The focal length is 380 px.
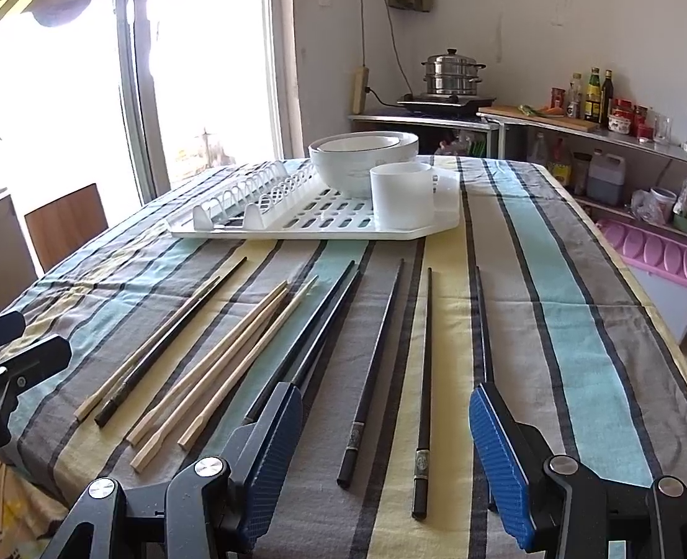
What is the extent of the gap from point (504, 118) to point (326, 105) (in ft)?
2.60

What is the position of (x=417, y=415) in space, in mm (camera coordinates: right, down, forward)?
(42, 78, 207)

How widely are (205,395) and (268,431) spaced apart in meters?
0.16

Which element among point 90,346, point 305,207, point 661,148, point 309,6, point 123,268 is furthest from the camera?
point 309,6

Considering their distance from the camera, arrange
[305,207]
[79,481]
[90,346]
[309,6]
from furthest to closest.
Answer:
1. [309,6]
2. [305,207]
3. [90,346]
4. [79,481]

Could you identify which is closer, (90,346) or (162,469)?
(162,469)

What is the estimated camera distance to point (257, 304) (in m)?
0.32

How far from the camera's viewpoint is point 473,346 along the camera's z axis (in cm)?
25.3

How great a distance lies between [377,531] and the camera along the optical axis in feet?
0.48

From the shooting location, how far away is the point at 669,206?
1.11 metres

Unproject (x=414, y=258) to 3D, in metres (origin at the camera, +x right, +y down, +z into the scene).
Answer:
(0.069, -0.021, 0.372)

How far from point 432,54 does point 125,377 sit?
6.762ft

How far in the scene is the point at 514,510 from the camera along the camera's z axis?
67 mm

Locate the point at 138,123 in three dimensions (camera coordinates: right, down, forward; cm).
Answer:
(-76.7, -57.1, 117.9)

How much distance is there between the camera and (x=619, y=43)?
1088 millimetres

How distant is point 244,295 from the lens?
1.114 ft

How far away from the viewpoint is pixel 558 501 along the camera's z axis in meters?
0.06

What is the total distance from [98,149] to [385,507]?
4.834ft

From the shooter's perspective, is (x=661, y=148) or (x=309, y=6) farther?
(x=309, y=6)

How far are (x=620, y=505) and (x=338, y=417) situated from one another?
0.564 ft

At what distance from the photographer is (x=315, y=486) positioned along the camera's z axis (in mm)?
172

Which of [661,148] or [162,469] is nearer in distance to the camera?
[162,469]

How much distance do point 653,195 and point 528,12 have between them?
102.1 centimetres
